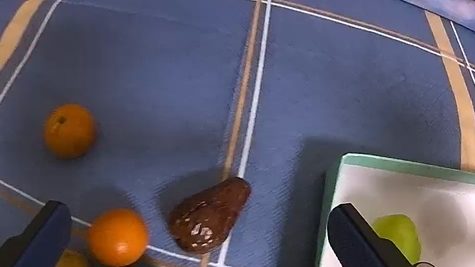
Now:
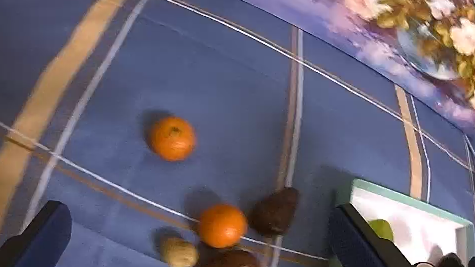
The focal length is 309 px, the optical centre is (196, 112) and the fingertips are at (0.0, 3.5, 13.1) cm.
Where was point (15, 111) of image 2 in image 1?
out of view
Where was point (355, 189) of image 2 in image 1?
[348, 169]
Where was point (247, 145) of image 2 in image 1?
[177, 124]
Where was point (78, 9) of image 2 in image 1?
[7, 16]
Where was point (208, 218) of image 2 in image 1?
[98, 228]
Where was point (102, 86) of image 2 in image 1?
[15, 87]
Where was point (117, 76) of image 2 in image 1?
[33, 73]
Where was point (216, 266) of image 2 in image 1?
out of view
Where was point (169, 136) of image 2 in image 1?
[56, 129]
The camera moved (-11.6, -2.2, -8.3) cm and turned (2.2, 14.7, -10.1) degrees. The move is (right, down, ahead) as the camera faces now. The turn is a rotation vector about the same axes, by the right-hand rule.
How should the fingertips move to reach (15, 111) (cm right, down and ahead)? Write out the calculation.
Match in image 1: out of view, so can't triangulate
Estimated depth: about 22.9 cm
Right of the camera: about -15.2 cm
Down from the camera: about -0.1 cm
From the fingertips = (right, down, depth) - fingertips = (-15.2, -0.1, 22.9) - (0.0, 3.5, 13.1) = (-15.2, -3.6, 9.8) cm
Between the fingers? no
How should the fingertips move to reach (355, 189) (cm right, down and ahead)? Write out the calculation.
Match in image 1: (348, 169)
Lens distortion: too large to triangulate
Estimated depth: about 28.2 cm
Right of the camera: about 16.4 cm
Down from the camera: about 8.0 cm
From the fingertips = (right, down, depth) - fingertips = (16.4, 8.0, 28.2) - (0.0, 3.5, 13.1) = (16.4, 4.5, 15.1) cm
Between the fingers? no
